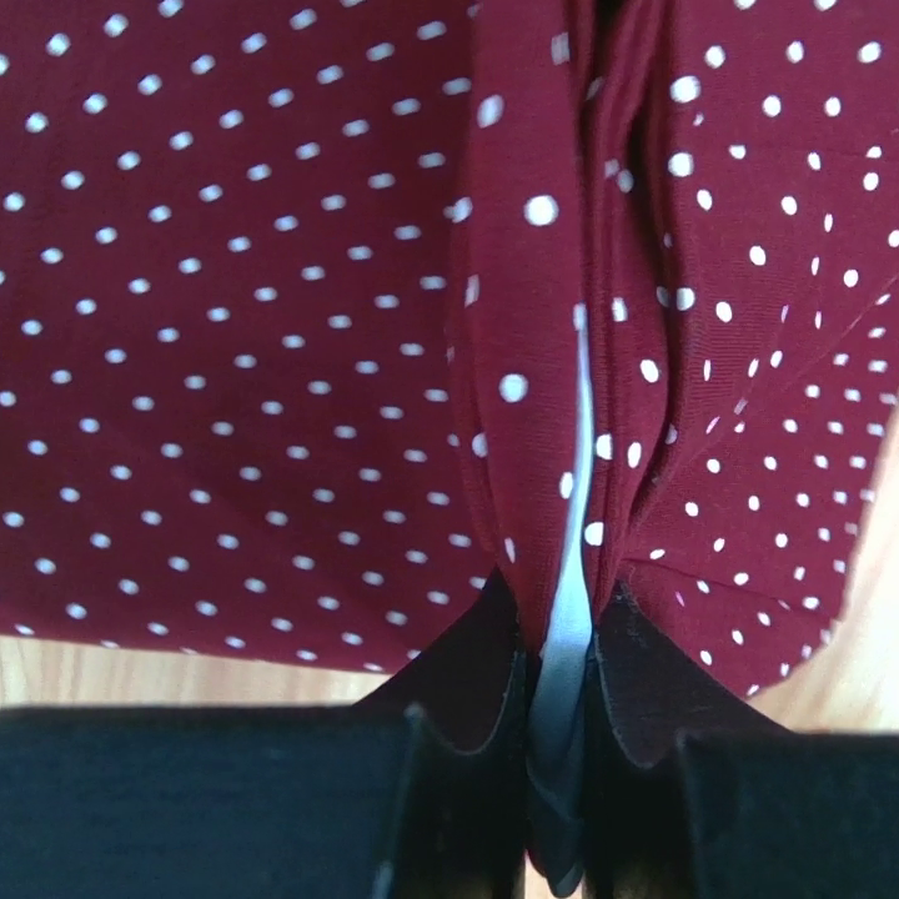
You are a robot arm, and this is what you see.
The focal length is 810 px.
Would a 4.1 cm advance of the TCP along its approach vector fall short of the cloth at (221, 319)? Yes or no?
Yes
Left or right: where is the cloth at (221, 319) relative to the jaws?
left
